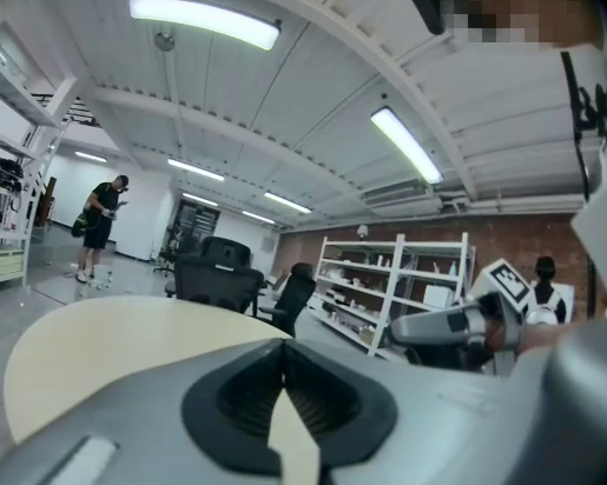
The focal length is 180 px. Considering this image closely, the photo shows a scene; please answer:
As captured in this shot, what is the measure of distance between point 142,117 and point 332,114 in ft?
8.02

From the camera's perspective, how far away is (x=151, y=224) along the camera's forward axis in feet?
9.76

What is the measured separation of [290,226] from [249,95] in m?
3.08

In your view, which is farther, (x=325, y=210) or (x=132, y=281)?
(x=325, y=210)

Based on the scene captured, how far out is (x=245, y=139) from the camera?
1.87m

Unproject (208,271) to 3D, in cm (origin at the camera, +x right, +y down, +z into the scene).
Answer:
(-39.0, 11.7, 65.5)

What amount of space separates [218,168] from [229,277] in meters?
3.02

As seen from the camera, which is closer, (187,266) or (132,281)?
(187,266)

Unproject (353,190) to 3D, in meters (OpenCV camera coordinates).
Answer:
(0.764, -0.804, 2.686)

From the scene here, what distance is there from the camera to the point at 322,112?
1.49m

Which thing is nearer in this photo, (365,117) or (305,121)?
(365,117)

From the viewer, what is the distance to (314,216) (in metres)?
4.13

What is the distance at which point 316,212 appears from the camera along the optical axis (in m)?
4.05

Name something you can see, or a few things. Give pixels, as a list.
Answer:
- tabletop [101, 346]

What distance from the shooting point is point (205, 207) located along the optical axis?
3.63 m

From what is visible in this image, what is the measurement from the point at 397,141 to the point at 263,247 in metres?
3.44

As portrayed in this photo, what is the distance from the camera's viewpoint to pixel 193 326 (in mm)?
463

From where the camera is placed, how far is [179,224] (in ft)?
11.09
